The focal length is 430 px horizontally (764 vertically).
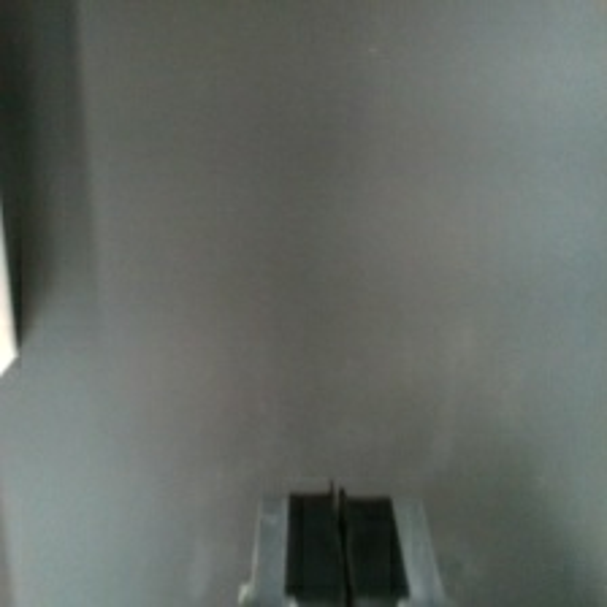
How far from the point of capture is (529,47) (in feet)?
0.506

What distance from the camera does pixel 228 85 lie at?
15.4cm

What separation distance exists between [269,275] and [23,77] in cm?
9.5

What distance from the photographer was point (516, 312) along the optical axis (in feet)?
0.563

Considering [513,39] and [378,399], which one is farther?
[378,399]

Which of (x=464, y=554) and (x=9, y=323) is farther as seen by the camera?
(x=464, y=554)

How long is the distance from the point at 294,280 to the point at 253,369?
0.027 metres

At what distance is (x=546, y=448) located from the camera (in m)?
0.183

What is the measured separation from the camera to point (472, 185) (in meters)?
0.162

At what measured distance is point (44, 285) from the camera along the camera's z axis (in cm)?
16.5

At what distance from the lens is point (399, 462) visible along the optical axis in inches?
7.18

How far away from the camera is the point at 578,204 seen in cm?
16.5

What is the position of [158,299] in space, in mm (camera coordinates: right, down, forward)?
(-58, 0, 167)

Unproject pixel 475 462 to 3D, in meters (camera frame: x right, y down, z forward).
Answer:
(0.071, 0.039, 0.183)

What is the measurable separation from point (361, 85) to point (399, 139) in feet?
0.060

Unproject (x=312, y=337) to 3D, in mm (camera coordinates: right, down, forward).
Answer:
(2, 9, 171)

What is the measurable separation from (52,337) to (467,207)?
0.537 ft

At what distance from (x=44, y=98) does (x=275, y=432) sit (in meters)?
0.110

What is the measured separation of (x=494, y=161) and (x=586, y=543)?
0.110 metres

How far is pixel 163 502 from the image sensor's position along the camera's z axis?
0.183 m
